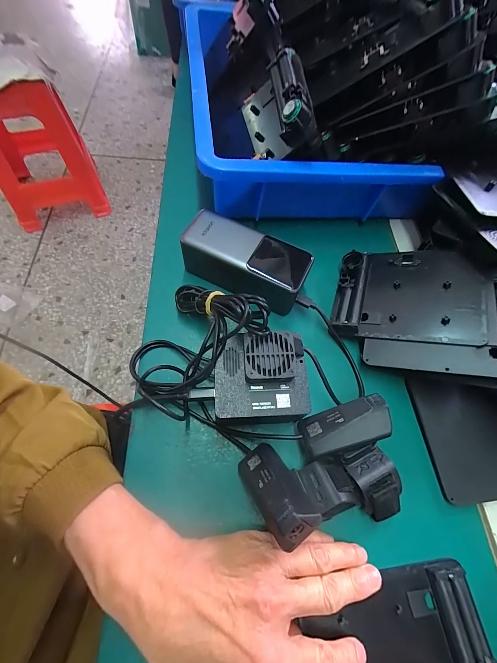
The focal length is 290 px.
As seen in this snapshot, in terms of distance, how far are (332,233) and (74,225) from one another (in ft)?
4.486

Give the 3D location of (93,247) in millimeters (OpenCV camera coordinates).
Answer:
(-695, -377, 1290)

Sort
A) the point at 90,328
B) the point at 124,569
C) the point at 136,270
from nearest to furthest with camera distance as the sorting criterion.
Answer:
the point at 124,569
the point at 90,328
the point at 136,270

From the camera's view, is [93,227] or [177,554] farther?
[93,227]

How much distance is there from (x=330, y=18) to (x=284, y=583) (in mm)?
607

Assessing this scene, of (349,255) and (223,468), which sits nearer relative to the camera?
(223,468)

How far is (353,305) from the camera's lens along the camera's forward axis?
29.6 centimetres

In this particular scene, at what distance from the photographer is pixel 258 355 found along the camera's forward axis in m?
0.227

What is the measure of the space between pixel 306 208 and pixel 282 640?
1.225 feet

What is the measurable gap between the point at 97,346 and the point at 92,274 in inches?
13.58

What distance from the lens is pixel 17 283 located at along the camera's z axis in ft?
3.784

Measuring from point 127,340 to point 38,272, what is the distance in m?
0.514

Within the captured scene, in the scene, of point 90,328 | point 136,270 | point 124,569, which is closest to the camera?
point 124,569

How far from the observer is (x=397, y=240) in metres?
0.375

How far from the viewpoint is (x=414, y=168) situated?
304 mm

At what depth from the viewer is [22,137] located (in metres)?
1.245

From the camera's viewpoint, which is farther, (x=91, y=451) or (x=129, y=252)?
(x=129, y=252)

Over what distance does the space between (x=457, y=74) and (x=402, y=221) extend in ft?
0.507

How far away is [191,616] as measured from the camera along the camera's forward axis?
0.164m

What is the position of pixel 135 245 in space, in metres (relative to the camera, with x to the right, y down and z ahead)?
(-0.509, -0.386, 1.298)

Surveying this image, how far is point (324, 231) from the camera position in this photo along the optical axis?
0.359 metres

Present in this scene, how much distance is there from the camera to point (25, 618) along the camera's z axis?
0.230 meters

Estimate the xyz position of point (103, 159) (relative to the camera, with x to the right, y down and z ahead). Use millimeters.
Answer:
(-792, -938, 1573)
